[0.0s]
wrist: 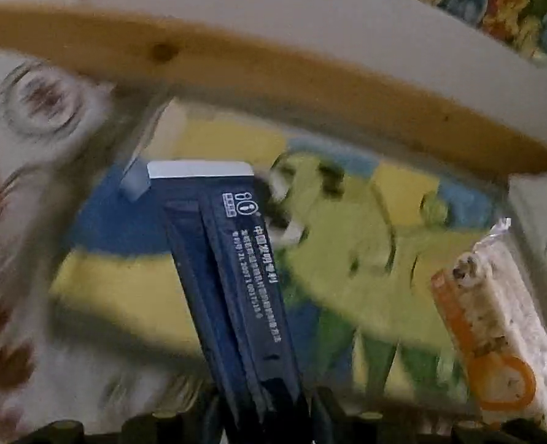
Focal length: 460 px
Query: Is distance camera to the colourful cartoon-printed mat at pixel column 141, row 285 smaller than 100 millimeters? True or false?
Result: False.
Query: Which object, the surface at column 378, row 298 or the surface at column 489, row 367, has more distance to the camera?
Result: The surface at column 378, row 298.
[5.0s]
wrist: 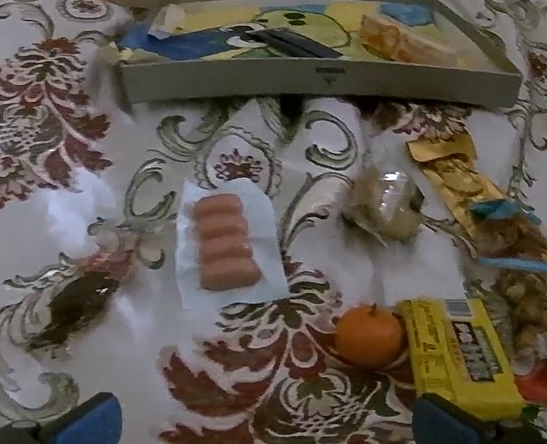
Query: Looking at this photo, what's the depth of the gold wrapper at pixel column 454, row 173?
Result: Approx. 346 millimeters.
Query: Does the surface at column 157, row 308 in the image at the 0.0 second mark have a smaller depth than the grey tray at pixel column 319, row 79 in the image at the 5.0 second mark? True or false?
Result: True.
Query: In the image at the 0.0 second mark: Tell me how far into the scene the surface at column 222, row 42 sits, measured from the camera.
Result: Approx. 364 millimeters.
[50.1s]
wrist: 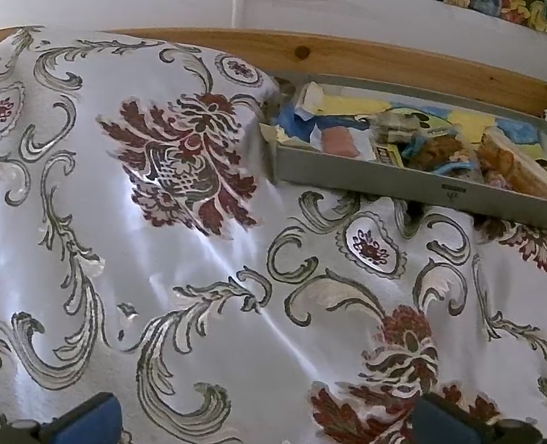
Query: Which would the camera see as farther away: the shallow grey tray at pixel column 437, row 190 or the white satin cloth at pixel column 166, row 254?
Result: The shallow grey tray.
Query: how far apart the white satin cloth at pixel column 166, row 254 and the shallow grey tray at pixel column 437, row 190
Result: Approx. 249 millimeters.
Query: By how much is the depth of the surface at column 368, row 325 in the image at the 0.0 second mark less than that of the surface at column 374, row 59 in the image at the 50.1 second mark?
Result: 304 millimeters.
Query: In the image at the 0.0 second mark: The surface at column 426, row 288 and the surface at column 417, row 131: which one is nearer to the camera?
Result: The surface at column 426, row 288.
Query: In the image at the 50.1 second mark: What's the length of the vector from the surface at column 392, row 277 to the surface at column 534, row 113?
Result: Approx. 478 millimeters.
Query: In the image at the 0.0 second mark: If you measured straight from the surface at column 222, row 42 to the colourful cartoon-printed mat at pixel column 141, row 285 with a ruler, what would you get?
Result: Approx. 220 millimeters.
